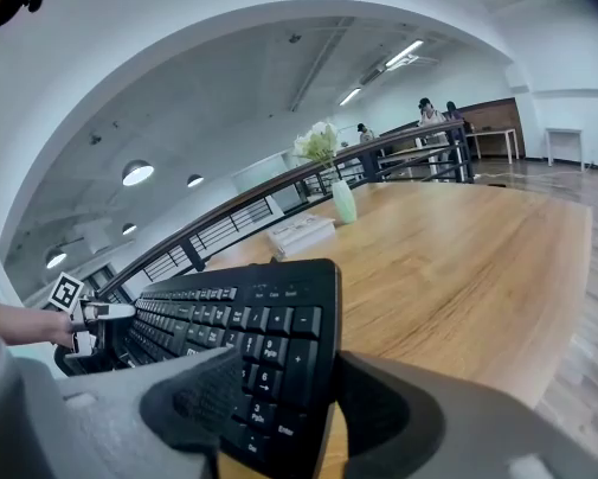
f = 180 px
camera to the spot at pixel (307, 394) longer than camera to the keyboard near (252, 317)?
No
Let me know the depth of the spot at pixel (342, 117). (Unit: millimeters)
The depth is 5825 millimeters.
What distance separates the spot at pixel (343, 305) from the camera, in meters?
Maybe 0.244 meters.
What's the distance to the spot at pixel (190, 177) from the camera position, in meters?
Maybe 4.887 meters.
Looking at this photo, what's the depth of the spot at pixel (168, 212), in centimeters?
Approximately 516.5 centimeters.
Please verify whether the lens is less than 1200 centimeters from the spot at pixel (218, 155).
Yes
